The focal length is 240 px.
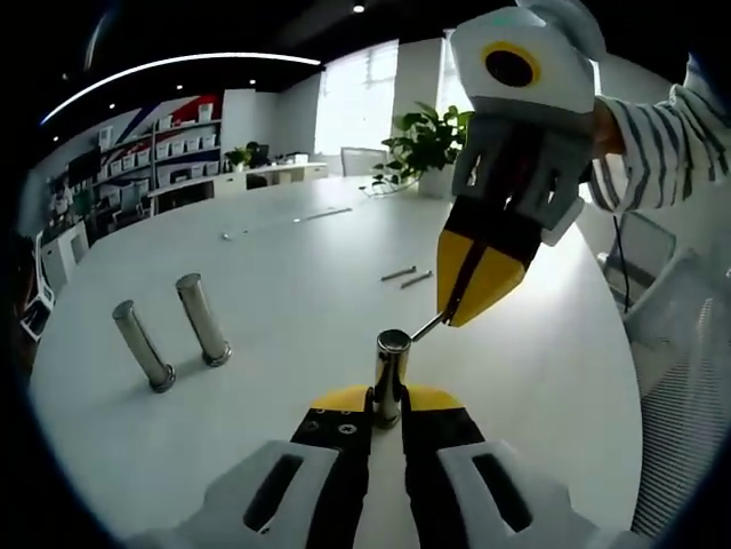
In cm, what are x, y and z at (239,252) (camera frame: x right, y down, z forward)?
(-20.9, -3.9, 30.8)

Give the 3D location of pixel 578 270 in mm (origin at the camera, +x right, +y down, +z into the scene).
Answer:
(381, -17, 353)

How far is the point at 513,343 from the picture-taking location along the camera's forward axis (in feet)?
0.602

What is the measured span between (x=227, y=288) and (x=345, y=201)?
0.459 m

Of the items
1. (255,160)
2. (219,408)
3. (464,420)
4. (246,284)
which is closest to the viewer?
(464,420)

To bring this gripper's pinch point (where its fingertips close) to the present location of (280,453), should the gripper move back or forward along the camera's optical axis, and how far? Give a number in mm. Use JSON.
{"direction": "back", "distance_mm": 65}

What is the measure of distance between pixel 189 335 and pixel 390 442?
0.599 feet

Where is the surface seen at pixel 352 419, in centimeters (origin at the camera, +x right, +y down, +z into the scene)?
(-1.1, 5.1, 7.7)

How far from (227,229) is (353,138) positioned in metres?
3.377

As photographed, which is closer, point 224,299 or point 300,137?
point 224,299

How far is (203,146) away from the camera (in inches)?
124.25

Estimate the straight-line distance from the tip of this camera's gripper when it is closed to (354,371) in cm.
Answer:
4.5

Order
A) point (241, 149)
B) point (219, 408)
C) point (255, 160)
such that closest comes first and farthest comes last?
point (219, 408) → point (241, 149) → point (255, 160)

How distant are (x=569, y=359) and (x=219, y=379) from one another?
0.936 feet

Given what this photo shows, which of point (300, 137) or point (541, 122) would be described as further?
point (300, 137)

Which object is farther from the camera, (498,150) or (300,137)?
(300,137)

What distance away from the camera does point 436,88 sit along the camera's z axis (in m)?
2.001

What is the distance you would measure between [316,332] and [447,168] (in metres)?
0.765

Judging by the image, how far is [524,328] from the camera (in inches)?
7.93

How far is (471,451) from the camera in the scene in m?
0.053

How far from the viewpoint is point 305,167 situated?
9.073 feet

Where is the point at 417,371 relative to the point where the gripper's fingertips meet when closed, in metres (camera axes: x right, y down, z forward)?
(0.021, 0.005, 0.042)

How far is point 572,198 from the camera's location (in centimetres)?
8.8

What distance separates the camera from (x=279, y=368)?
0.484 feet

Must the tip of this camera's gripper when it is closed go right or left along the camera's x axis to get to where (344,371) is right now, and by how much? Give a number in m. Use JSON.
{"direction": "left", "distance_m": 0.029}

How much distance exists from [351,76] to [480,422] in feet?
13.668

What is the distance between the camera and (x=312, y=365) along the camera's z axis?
15.5 cm
